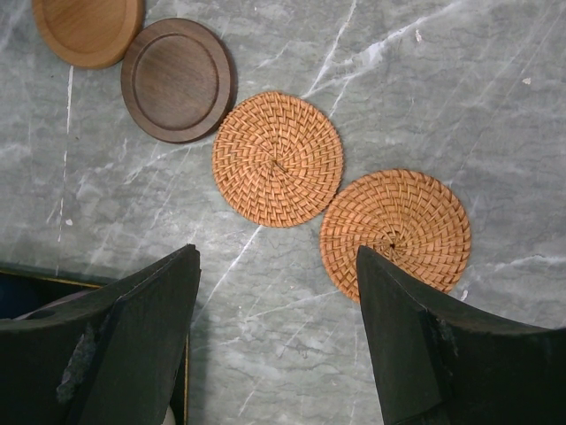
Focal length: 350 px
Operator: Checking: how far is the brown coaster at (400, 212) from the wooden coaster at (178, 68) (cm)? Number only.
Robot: 19
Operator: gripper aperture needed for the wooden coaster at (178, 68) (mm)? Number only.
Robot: 89
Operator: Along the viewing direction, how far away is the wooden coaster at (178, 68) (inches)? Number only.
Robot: 10
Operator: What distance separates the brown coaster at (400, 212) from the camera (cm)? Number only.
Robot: 25
